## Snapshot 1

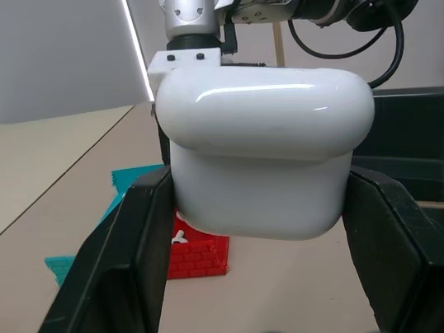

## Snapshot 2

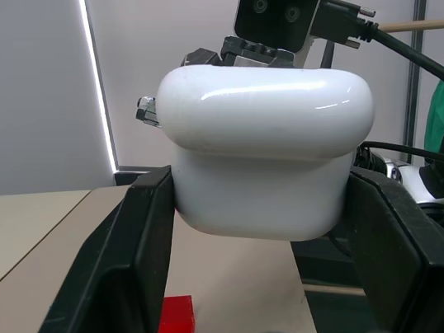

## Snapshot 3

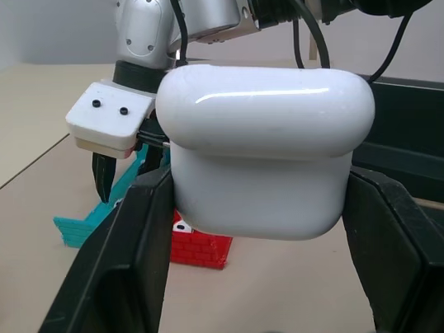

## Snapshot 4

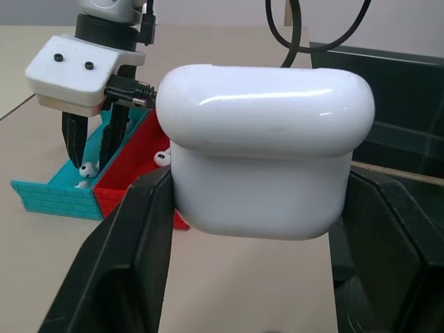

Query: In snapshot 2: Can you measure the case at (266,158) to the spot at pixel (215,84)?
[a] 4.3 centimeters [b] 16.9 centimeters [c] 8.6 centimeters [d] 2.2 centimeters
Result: d
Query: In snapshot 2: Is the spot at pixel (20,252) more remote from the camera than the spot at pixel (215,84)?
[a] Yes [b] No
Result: a
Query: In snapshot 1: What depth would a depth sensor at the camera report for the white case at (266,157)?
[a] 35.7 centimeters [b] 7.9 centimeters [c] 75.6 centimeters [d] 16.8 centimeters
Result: b
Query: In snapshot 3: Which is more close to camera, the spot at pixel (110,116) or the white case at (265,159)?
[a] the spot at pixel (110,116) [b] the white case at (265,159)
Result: b
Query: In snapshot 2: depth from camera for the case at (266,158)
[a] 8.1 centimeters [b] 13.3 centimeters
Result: a
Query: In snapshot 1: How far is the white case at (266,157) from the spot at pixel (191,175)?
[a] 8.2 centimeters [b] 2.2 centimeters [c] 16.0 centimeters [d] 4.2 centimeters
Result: b
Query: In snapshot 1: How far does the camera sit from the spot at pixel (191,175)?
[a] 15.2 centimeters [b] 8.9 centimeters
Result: b
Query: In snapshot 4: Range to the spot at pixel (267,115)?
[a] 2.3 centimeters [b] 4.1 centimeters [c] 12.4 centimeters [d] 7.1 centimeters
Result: d
